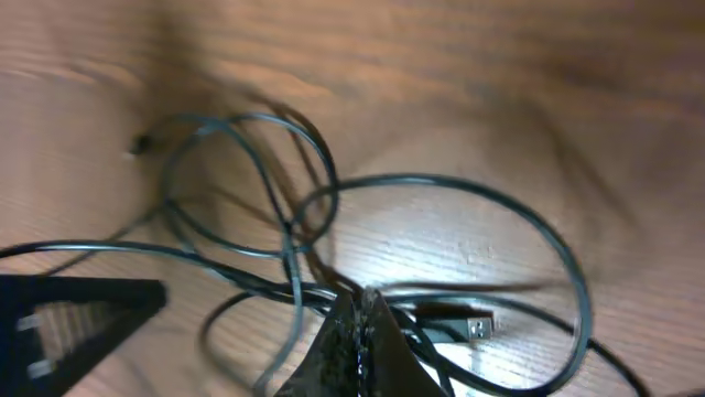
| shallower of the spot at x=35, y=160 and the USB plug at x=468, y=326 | the USB plug at x=468, y=326 |
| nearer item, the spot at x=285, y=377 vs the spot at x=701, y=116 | the spot at x=701, y=116 |
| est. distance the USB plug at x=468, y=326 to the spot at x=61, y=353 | 20.3 cm |
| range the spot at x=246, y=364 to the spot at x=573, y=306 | 21.2 cm |
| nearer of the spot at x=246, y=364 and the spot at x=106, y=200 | the spot at x=246, y=364 |
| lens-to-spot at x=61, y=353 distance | 16.7 cm |
